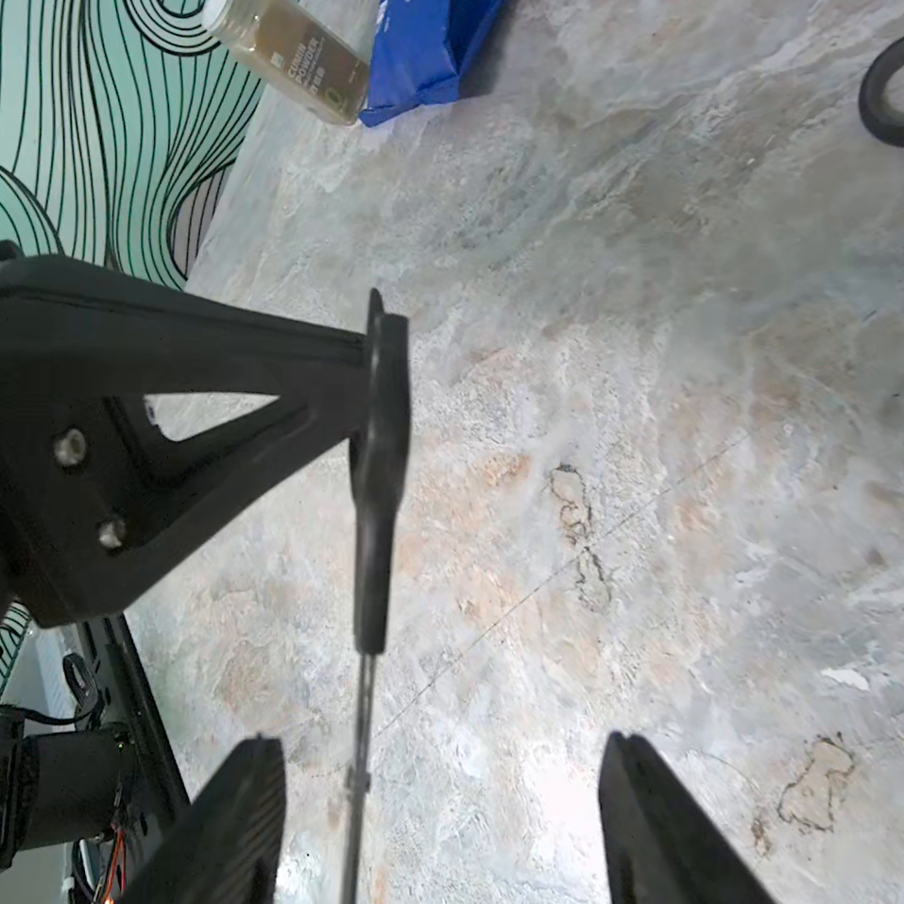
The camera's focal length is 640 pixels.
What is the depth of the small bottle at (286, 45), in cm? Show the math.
True span ≈ 4.6 cm
Edges: (263, 77), (309, 15)
Span in pixels = √((309 - 263)² + (77 - 15)²) = 77 px
Distance from the camera = focal length × true span / span in pixels = 640 × 4.6 / 77 = 38.2 cm
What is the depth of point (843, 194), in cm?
20.5
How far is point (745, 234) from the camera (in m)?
0.22
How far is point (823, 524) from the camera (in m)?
0.19
